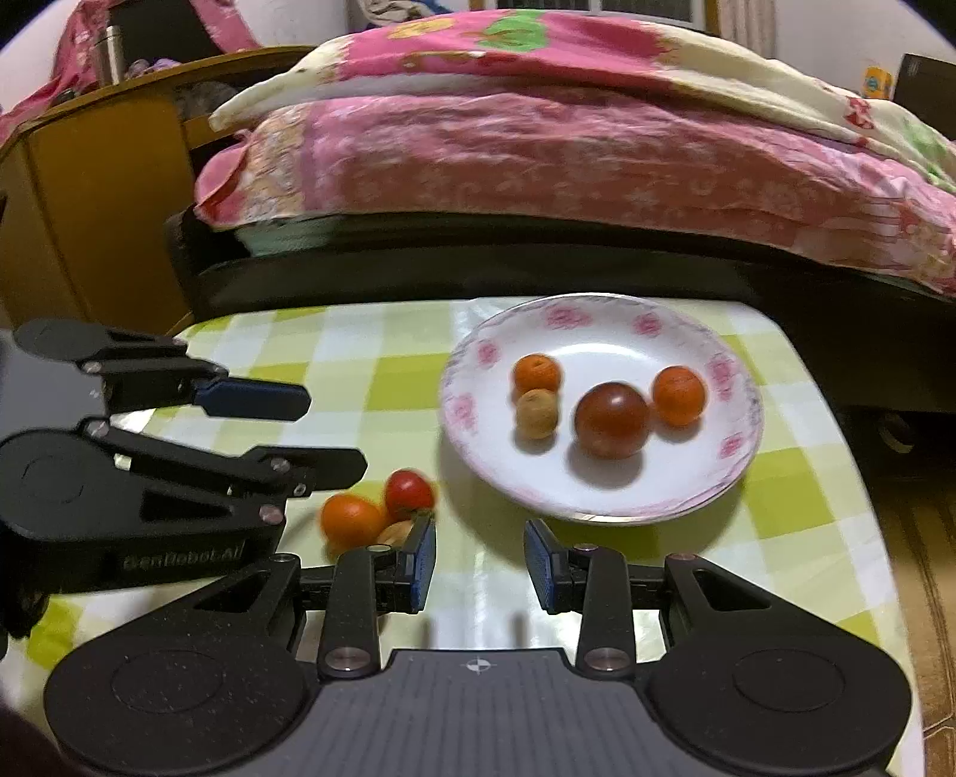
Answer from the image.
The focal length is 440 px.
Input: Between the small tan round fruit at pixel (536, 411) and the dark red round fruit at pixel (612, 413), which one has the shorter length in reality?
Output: small tan round fruit
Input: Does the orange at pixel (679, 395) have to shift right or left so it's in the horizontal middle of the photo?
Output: left
